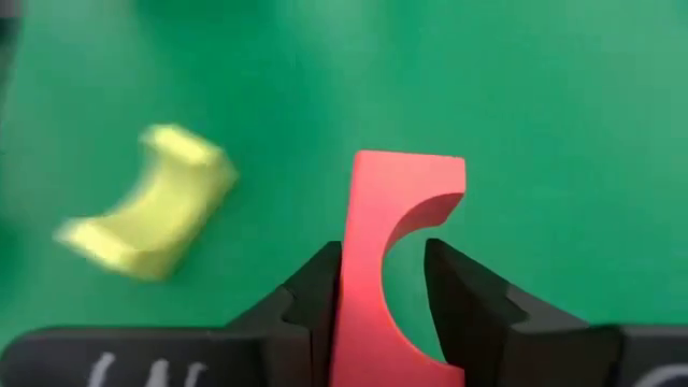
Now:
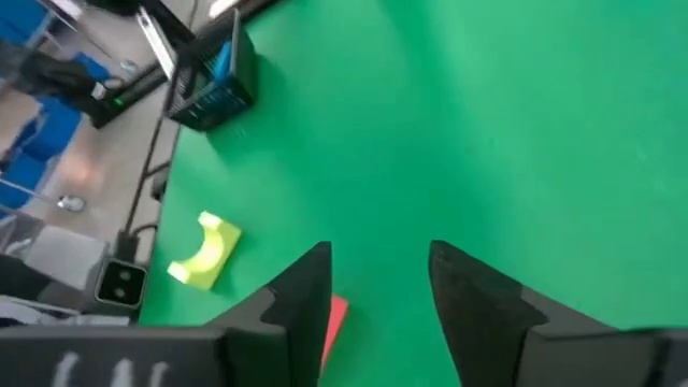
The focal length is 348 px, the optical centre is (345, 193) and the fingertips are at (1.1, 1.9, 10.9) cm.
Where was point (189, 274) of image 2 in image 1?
[132, 252]
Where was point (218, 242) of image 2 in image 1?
[187, 188]
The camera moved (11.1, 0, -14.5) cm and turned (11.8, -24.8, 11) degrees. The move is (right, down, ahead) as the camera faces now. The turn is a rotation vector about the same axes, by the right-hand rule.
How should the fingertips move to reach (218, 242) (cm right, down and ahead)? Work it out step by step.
Match in image 1: (187, 188)
Lens distortion: small
With the camera's turn undone = (187, 188) rotated by (-11.8, 24.8, -11) degrees = (354, 273)
Parallax in x = 354 - 218 = 136 px
Pixels from centre = 354 - 345 = 9 px
Depth = (focal length × move right - pixels from centre × move ahead) / parallax = (348 × 11.1 - 9 × (-14.5)) / 136 = (3862.8 - (-130.5)) / 136 = 3993.3 / 136 = 29.4 cm
Right of the camera = (x - centre x) × depth / focal length = (218 - 345) × 29.4 / 348 = -10.7 cm
Down from the camera = (y - centre y) × depth / focal length = (242 - 193) × 29.4 / 348 = 4.1 cm
From the fingertips = (right, down, depth) - fingertips = (-10.7, 4.1, 29.4) - (1.1, 1.9, 10.9) = (-11.8, 2.2, 18.5) cm
Between the fingers? no
